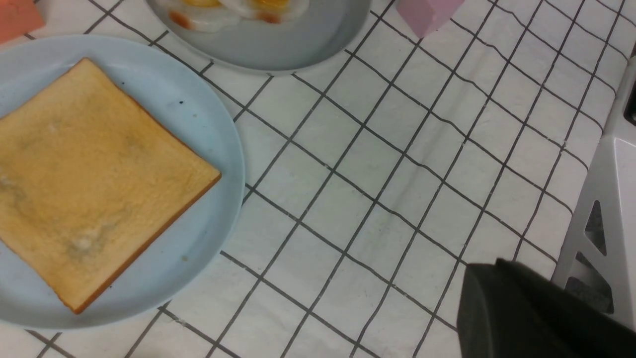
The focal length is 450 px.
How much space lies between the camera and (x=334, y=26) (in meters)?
0.374

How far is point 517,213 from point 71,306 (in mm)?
326

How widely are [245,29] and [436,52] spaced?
0.546 ft

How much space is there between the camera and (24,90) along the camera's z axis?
293 millimetres

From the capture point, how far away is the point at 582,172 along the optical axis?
0.402 m

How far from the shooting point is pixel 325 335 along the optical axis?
0.301 meters

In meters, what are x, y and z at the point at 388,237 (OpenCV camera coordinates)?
(0.051, 0.040, 0.334)

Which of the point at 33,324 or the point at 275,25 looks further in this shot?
the point at 275,25

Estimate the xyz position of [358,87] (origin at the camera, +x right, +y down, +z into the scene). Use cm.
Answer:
(3.1, -7.9, 36.5)

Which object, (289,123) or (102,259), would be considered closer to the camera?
(102,259)

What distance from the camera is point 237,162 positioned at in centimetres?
30.4

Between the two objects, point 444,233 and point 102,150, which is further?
point 444,233

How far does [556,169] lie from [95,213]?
36.3cm

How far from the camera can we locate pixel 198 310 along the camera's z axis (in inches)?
11.23

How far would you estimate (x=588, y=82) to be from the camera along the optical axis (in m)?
0.436

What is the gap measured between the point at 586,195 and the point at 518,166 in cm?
12.9

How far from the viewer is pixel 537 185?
1.260ft

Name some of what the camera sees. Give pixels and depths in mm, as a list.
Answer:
- plate [208, 125]: 318 mm
- pink block [427, 15]: 378 mm
